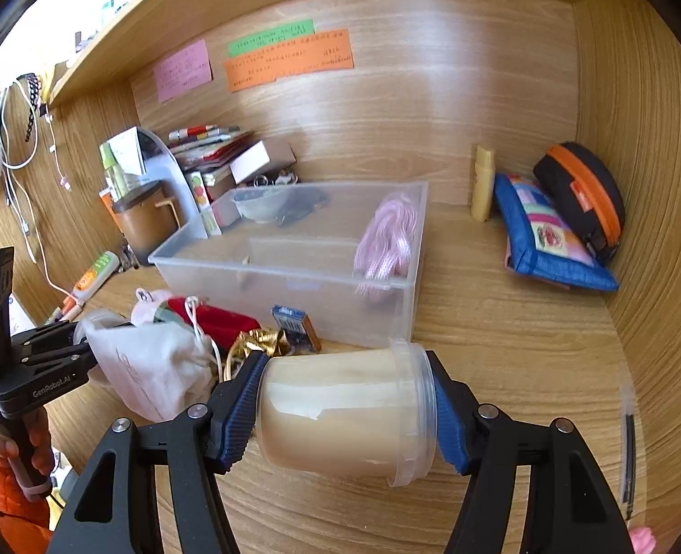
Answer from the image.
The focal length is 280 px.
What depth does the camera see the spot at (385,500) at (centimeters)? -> 12.4 centimetres.
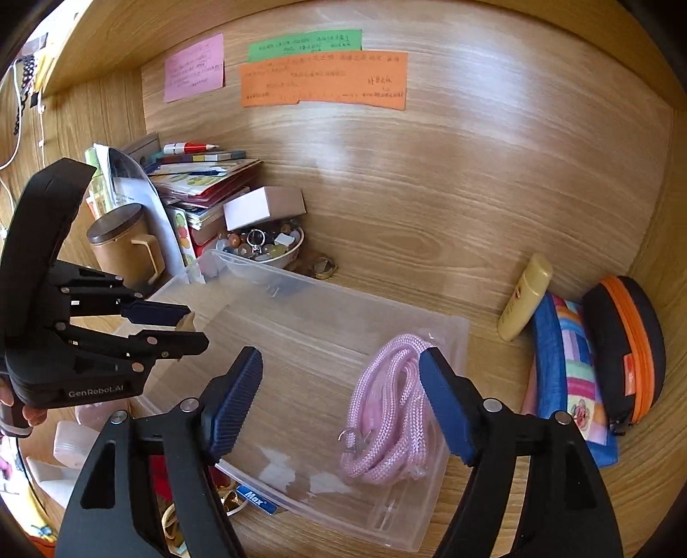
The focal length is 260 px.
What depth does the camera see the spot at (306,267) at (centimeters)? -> 33.9 centimetres.
